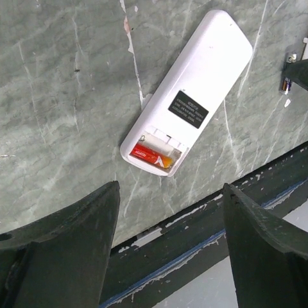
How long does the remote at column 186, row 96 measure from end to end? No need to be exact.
~131mm
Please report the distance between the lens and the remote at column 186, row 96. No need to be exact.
~210mm
